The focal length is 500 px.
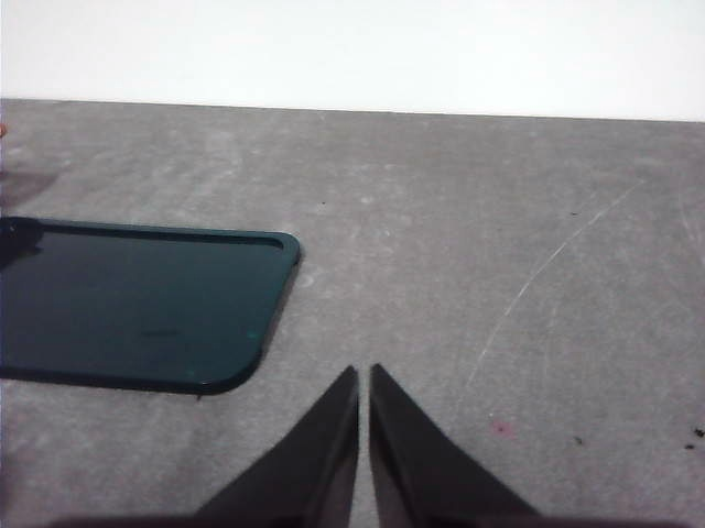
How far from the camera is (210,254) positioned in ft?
1.246

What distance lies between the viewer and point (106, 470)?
0.756 ft

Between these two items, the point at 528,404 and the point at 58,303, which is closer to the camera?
the point at 528,404

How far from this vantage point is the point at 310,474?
2.98 inches

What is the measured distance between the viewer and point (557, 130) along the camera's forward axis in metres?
0.629

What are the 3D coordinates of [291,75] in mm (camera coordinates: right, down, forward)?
(-95, -254, 674)

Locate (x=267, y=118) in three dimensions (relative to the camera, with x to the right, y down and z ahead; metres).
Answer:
(-0.126, -0.194, 0.668)

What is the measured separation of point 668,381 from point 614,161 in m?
0.338

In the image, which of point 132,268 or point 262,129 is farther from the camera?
point 262,129

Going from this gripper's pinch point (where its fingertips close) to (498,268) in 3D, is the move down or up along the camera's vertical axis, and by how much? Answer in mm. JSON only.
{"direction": "up", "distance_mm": 25}

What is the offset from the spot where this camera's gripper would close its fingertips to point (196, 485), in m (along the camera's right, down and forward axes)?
(-0.075, 0.071, 0.101)

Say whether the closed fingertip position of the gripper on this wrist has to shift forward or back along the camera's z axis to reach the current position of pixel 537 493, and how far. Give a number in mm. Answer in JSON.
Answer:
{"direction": "forward", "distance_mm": 97}

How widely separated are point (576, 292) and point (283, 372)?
209mm

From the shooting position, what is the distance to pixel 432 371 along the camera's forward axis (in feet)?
0.929

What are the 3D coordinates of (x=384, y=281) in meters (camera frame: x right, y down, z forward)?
(0.017, 0.013, 0.357)

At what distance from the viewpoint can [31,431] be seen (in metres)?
0.248

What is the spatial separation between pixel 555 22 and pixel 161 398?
0.606 meters

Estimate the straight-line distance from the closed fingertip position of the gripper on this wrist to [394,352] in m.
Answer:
0.175

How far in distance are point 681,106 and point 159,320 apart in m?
0.675

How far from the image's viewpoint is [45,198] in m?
0.464

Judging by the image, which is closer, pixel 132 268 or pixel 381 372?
pixel 381 372

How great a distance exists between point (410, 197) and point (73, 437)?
32.9cm

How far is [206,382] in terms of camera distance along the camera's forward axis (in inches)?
10.45

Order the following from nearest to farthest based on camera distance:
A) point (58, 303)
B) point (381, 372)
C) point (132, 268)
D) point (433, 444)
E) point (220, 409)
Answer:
point (433, 444) < point (381, 372) < point (220, 409) < point (58, 303) < point (132, 268)

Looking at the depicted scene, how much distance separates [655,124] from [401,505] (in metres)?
0.714

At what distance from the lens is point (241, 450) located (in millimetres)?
239

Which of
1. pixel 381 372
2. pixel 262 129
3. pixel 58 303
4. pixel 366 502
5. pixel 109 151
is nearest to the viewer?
pixel 381 372
